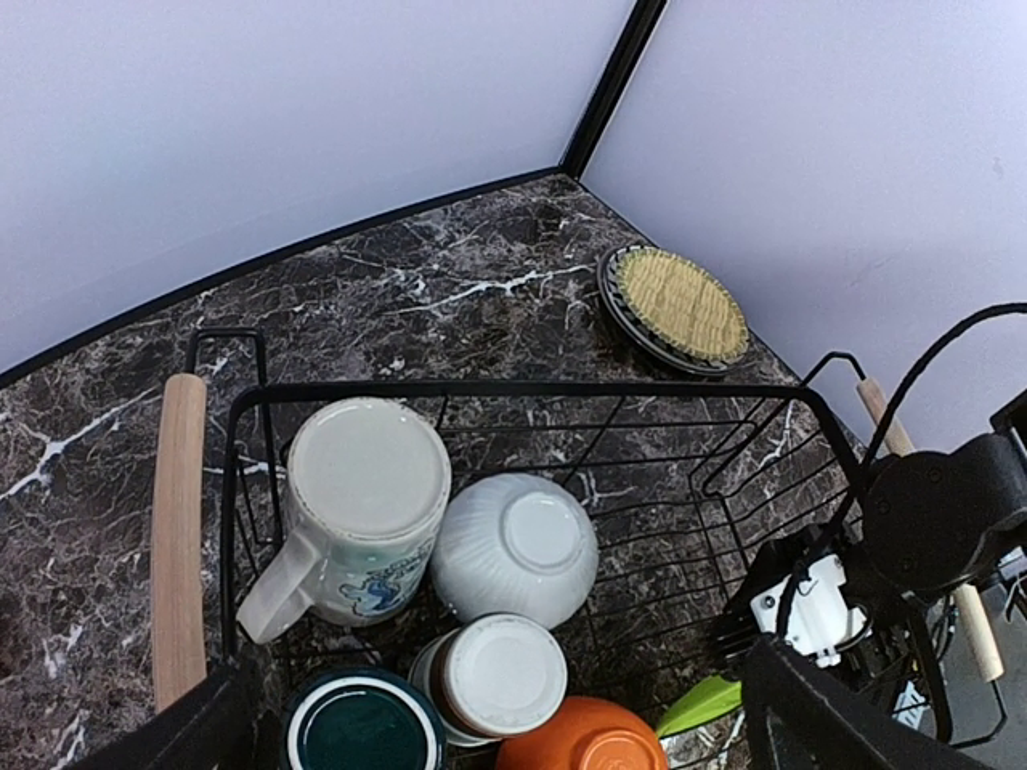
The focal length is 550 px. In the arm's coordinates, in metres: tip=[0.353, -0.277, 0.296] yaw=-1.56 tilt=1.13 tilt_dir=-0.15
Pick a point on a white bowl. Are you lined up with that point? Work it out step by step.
White bowl: at (515, 546)
Spot straight below the gripper: (393, 729)
Offset right in the picture ≈ 0.067 m
Offset up in the picture ≈ 0.113 m
Picture right, in the arm's axes = (cos(yaw), sin(yaw)) = (cos(-1.56), sin(-1.56)) = (0.011, -1.000)
Picture up, in the arm's axes = (-sin(yaw), cos(yaw)) = (1.000, 0.011)
Move = offset right × picture right + offset up × picture up = 0.067 × (0.011, -1.000) + 0.113 × (1.000, 0.011) = (0.114, -0.066) m
Target = tip + move = (0.353, -0.277) + (0.114, -0.066) = (0.467, -0.343) m
Length of the move = √(0.114² + (-0.066)²) = 0.132 m
Lined up (within 0.02 m)? 0.132 ≥ 0.02, so no
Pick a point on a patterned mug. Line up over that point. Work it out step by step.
Patterned mug: at (369, 466)
Spot straight below the gripper: (393, 729)
Offset right in the picture ≈ -0.027 m
Offset up in the picture ≈ 0.108 m
Picture right, in the arm's axes = (cos(yaw), sin(yaw)) = (cos(-1.56), sin(-1.56)) = (0.011, -1.000)
Picture up, in the arm's axes = (-sin(yaw), cos(yaw)) = (1.000, 0.011)
Move = offset right × picture right + offset up × picture up = -0.027 × (0.011, -1.000) + 0.108 × (1.000, 0.011) = (0.108, 0.028) m
Target = tip + move = (0.353, -0.277) + (0.108, 0.028) = (0.461, -0.249) m
Length of the move = √(0.108² + 0.028²) = 0.112 m
Lined up before moving (within 0.02 m)? 0.112 ≥ 0.02, so no
